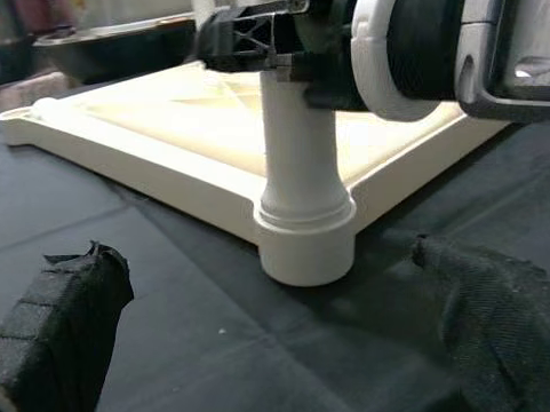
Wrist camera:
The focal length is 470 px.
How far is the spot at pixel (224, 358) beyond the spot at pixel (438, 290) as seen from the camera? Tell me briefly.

Depth-wise, the spot at pixel (224, 358) exceeds the spot at pixel (438, 290) by 3.5 in.

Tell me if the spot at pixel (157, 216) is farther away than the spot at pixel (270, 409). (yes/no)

yes

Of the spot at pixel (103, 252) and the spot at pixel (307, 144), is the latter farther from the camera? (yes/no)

yes

